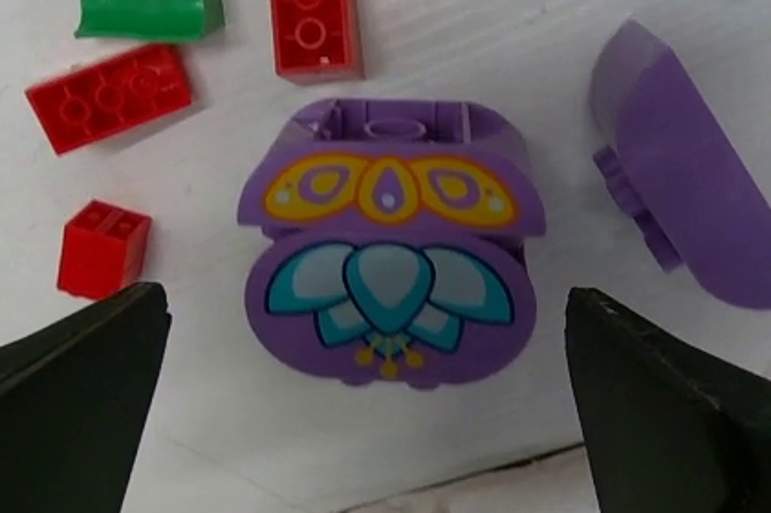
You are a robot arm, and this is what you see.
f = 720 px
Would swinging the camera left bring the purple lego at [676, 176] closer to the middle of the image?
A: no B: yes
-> A
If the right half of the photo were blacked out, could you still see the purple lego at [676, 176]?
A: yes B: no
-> B
